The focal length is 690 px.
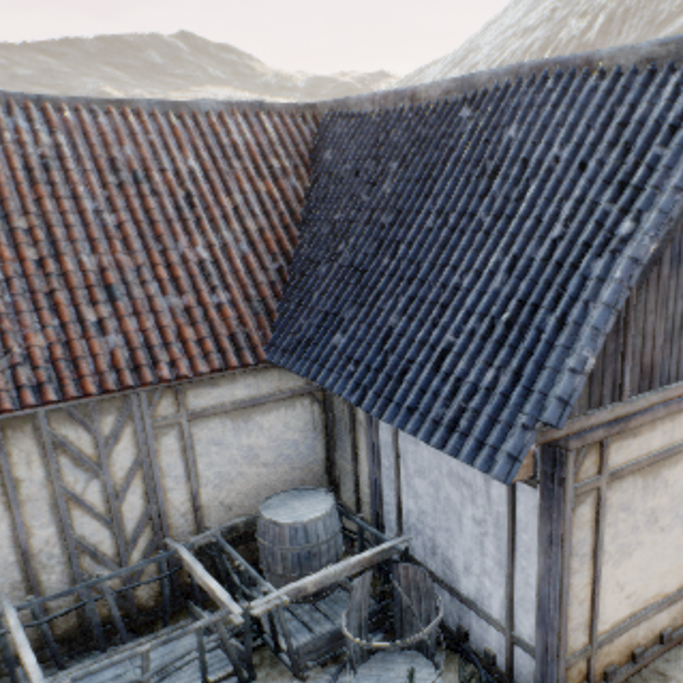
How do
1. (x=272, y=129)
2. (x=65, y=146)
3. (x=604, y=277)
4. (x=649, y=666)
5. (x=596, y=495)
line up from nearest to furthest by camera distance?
(x=604, y=277) < (x=596, y=495) < (x=649, y=666) < (x=65, y=146) < (x=272, y=129)

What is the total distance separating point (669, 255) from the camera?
5.64 metres

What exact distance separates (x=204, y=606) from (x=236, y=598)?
59 cm

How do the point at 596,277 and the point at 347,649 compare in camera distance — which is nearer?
the point at 596,277

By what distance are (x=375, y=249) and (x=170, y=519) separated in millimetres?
3973

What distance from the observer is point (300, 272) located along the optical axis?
8.92m

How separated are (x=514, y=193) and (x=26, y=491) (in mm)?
5787

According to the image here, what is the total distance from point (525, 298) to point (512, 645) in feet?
11.6

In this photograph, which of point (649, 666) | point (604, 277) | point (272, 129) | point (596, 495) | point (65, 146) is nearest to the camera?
point (604, 277)

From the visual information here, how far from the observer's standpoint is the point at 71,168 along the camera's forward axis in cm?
916

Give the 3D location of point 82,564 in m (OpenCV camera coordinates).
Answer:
(-2.80, 2.50, 7.97)

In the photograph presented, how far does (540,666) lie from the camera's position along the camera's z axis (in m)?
6.08

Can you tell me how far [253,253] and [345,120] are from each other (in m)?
2.57

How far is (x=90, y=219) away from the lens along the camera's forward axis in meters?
8.80

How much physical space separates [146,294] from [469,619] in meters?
5.20

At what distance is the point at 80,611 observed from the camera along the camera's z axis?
26.4 ft

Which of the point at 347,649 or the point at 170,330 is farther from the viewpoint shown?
the point at 170,330

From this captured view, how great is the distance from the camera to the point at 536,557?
5946mm

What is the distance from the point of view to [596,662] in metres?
6.24

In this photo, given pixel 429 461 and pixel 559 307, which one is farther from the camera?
pixel 429 461

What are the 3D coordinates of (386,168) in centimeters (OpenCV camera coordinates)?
(61, -210, 861)

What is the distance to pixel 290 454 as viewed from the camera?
895 cm

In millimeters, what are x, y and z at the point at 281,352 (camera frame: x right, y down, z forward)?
(-634, 150, 8176)
